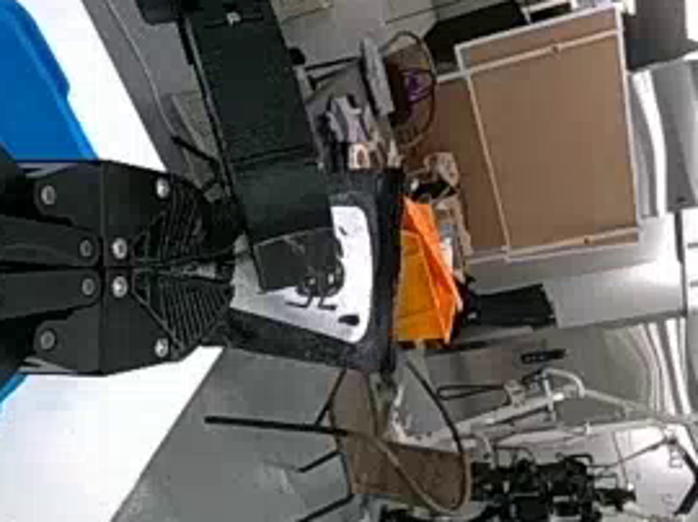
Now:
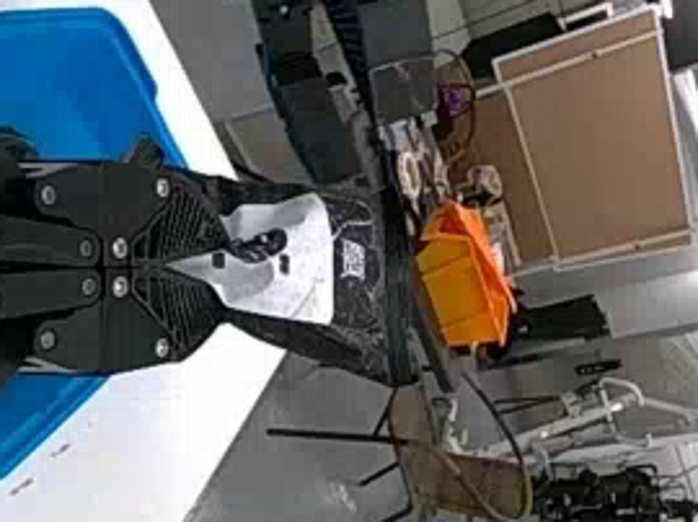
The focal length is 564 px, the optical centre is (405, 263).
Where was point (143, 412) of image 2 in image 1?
[46, 438]
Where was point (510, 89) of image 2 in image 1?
[471, 77]
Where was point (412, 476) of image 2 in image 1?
[353, 466]
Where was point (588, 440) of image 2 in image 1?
[529, 427]
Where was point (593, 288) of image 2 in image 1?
[542, 277]
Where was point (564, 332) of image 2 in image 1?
[512, 319]
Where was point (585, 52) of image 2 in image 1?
[547, 46]
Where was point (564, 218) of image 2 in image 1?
[518, 210]
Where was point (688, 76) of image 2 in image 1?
[646, 76]
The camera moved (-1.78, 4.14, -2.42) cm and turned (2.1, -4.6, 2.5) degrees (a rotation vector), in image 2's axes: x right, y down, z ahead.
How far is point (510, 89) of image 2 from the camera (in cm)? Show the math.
Match in image 1: (471, 77)
Lens distortion: small
With the camera's turn undone = (471, 77) rotated by (-2.1, 4.6, -2.5) degrees = (509, 94)
Shift in y = 94 - 89 = 5 px, too small to triangulate
Depth ≈ 337.5 cm
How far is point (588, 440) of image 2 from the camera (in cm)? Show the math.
Match in image 1: (529, 427)
Lens distortion: small
With the camera's turn undone = (529, 427) rotated by (-2.1, 4.6, -2.5) degrees = (587, 447)
Shift in y = 447 - 440 = 7 px, too small to triangulate
Depth ≈ 419.7 cm
